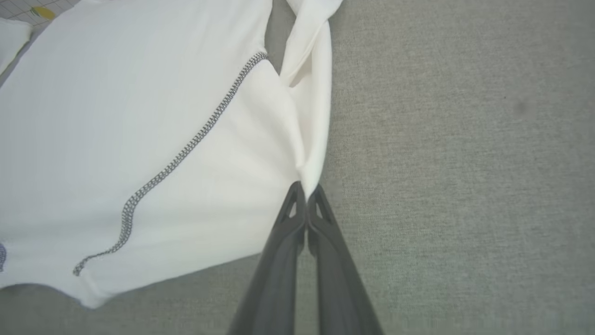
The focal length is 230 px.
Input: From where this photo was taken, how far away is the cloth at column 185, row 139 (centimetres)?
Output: The cloth at column 185, row 139 sits about 18.7 cm away.
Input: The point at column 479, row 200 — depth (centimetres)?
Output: That's 14.4 cm.
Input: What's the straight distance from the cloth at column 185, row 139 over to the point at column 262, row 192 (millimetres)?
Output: I get 83 mm.
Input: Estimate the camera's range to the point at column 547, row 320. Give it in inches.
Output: 4.7 in or so.
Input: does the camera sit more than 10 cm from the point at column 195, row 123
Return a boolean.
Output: True
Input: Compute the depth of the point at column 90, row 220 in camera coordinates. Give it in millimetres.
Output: 176 mm.
